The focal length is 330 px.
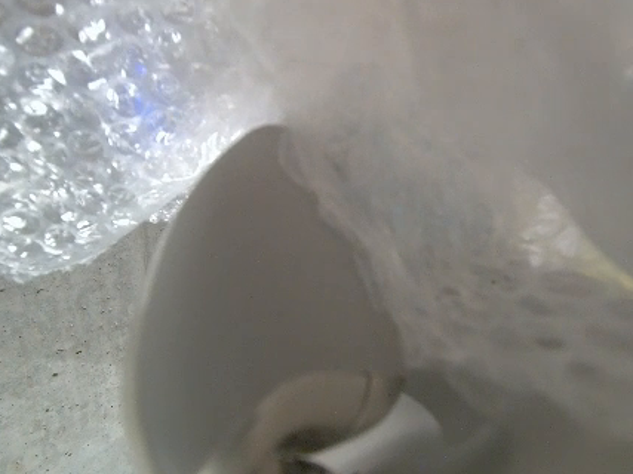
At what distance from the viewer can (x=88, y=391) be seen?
0.84 meters

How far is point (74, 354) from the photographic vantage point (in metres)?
0.81

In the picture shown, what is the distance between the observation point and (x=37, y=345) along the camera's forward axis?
0.76m

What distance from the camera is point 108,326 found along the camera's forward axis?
2.843ft

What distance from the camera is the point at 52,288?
0.77 meters

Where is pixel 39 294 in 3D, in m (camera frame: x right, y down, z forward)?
(-0.588, 0.113, 0.751)

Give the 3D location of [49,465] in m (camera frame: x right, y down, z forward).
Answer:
(-0.602, 0.479, 0.791)

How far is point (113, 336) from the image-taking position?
34.62 inches

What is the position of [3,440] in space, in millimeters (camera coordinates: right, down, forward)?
(-639, 387, 724)

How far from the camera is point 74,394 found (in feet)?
2.69

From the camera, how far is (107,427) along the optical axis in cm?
88.3

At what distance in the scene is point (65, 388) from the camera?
2.639 feet
